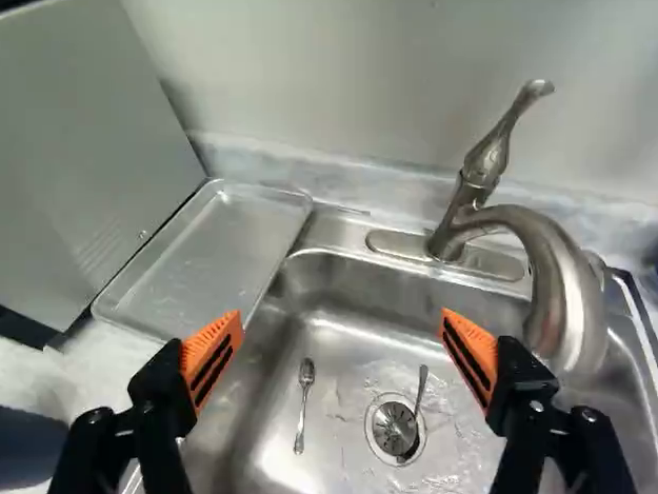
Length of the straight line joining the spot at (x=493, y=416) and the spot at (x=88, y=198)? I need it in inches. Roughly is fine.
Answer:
roughly 19 in
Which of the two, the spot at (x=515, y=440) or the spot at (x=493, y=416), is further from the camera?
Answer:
The spot at (x=493, y=416), I'd say.
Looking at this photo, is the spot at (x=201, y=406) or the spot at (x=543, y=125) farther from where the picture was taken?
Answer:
Probably the spot at (x=543, y=125).
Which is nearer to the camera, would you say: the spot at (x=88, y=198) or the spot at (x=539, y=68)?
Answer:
The spot at (x=539, y=68) is nearer.
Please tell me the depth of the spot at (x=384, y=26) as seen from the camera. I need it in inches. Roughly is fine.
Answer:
Depth: 12 in.
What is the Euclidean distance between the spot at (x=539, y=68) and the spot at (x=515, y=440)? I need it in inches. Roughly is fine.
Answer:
Estimated: 16 in.
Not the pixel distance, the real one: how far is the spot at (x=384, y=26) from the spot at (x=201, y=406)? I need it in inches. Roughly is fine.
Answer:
~17 in
